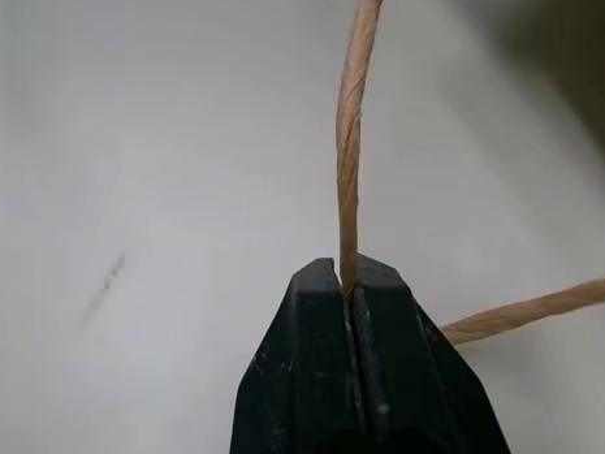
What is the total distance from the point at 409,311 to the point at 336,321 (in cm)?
1.1

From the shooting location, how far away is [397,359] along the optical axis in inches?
2.61

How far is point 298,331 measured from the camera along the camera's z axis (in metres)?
0.070

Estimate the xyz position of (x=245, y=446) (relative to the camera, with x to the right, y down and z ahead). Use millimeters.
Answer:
(-7, 26, 60)

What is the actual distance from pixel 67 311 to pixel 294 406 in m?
0.078

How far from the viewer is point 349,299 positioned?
0.079m

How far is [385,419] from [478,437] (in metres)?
0.011

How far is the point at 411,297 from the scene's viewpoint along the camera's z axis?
7.7 cm

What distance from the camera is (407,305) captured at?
0.075 meters

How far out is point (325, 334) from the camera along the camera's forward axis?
0.231 feet

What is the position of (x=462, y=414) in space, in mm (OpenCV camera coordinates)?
(19, 23, 63)

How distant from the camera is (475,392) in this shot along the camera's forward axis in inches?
2.58

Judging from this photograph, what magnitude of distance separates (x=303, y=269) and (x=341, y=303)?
1.2 centimetres

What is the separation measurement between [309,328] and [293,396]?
0.011 metres

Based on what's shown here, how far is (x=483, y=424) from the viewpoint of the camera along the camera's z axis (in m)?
0.062

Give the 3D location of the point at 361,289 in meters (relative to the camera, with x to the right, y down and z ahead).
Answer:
(0.009, 0.009, 0.078)

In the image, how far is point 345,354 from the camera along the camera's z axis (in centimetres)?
6.8
